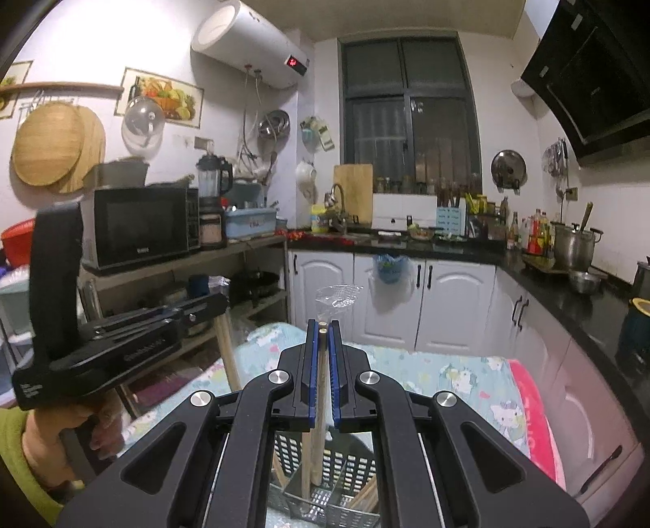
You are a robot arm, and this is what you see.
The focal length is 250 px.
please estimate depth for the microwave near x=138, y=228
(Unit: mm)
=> It's 677 mm away.
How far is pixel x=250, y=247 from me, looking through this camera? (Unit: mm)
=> The depth is 1228 mm.
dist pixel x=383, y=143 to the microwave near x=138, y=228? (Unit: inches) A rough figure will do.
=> Roughly 74 in in a straight line.
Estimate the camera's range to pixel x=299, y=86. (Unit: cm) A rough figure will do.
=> The camera is 159 cm from pixel x=299, y=86.
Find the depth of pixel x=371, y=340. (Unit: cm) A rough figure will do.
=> I'd say 151 cm.
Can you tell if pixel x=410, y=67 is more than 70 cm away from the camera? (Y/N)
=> Y
